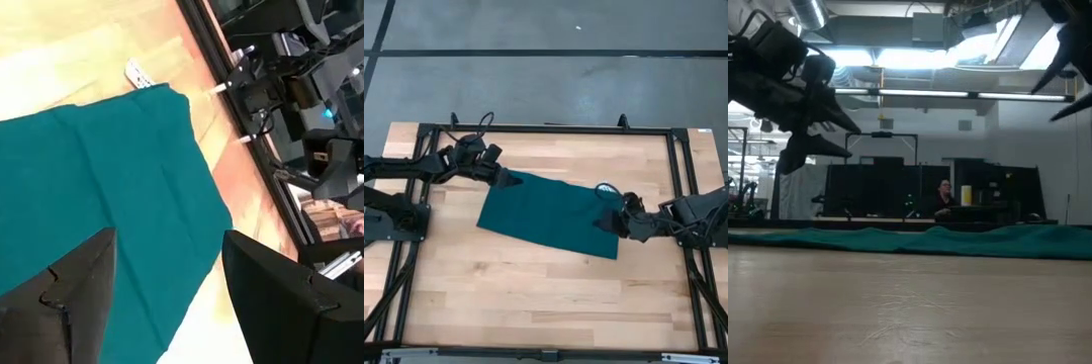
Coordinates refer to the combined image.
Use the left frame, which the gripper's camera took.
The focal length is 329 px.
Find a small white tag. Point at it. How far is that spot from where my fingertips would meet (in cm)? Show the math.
Where the fingertips would meet: at (168, 242), depth ~ 11.0 cm
Small white tag: at (140, 74), depth ~ 39.1 cm
Ahead = object depth - fingertip depth = 39.1 - 11.0 = 28.1 cm
Right of the fingertips ~ -0.8 cm
Down from the fingertips ~ -15.2 cm
Total distance = sqrt(ahead**2 + right**2 + down**2) = sqrt(28.1**2 + (-0.8)**2 + (-15.2)**2) = 32.0 cm
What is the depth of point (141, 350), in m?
0.275
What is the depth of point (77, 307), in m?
0.063
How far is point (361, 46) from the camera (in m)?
0.486
